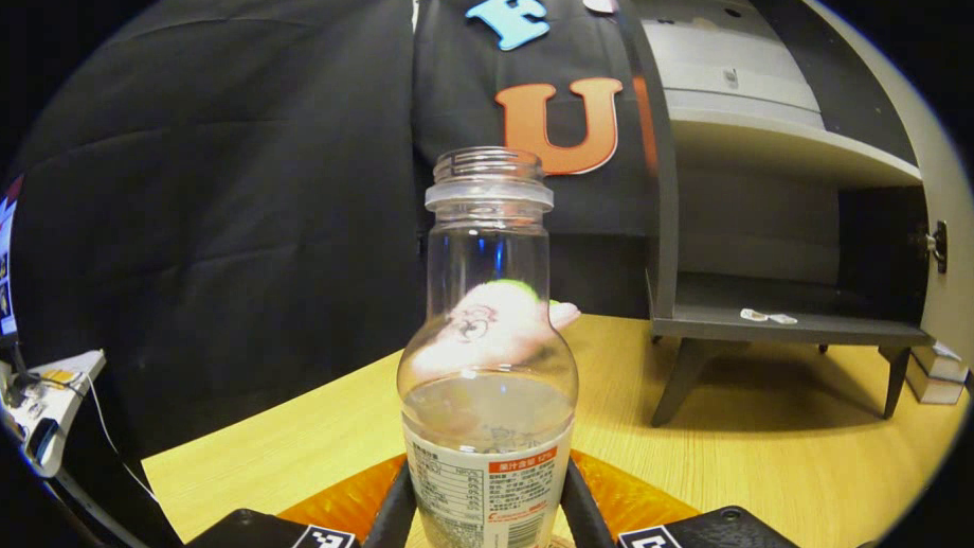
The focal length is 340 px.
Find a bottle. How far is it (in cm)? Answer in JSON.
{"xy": [488, 364], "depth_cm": 9.6}
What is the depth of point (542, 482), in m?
0.098
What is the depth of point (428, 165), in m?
0.812
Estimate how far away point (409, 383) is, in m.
0.101
